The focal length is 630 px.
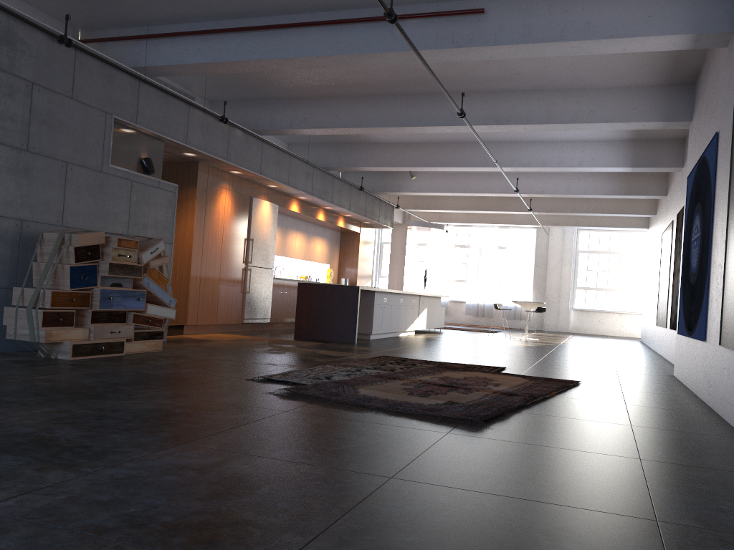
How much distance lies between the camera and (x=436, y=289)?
2431cm

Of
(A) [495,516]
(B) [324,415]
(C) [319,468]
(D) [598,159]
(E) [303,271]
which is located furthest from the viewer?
(E) [303,271]

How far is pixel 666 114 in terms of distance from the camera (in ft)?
28.5

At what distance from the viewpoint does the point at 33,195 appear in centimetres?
650

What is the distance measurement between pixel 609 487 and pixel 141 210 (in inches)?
271

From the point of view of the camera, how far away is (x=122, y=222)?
304 inches

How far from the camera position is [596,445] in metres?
3.81

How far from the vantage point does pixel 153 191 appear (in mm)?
8223

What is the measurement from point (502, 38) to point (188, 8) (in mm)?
3642

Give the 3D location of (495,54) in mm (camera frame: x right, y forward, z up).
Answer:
(1082, 6770, 2499)

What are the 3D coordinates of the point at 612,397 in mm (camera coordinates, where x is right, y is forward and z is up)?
(2091, 6071, -1036)

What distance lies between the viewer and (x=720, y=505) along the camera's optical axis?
276 cm

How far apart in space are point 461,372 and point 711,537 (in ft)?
15.3

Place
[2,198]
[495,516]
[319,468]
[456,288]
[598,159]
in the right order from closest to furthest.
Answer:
[495,516]
[319,468]
[2,198]
[598,159]
[456,288]

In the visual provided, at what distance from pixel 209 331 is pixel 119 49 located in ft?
14.8

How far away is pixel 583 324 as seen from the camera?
2277 centimetres

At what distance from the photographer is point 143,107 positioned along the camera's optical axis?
7.94 meters

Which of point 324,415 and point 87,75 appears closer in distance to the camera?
point 324,415

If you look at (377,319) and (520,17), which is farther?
(377,319)

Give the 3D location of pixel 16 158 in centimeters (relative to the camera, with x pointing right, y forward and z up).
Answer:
(-374, 630, 129)

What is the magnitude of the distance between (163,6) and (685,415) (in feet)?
22.8

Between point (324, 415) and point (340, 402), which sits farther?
point (340, 402)

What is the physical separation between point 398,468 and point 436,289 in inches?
842
